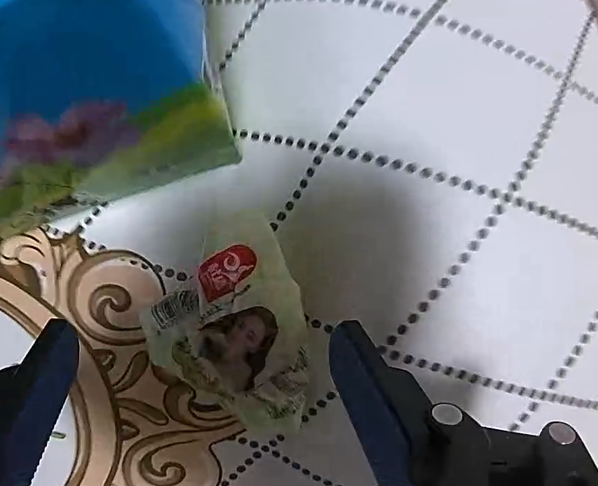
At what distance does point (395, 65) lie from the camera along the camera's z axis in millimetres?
146

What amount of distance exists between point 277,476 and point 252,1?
0.626 feet

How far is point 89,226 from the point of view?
159 millimetres

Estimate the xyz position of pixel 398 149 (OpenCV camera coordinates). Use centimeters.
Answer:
(3.5, -3.1, 14.5)

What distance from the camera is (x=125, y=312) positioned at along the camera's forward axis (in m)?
0.16

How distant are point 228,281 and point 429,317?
7.0 cm

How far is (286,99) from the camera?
15.1 centimetres

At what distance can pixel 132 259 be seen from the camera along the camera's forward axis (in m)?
0.16

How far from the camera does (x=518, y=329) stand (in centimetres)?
14.1

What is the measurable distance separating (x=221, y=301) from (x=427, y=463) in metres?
0.08

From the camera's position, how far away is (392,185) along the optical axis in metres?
0.15

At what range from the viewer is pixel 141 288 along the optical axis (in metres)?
0.16

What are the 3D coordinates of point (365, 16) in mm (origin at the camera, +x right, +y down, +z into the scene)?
(29, -85, 149)

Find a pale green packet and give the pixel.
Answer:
(241,348)

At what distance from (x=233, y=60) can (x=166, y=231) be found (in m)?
0.07
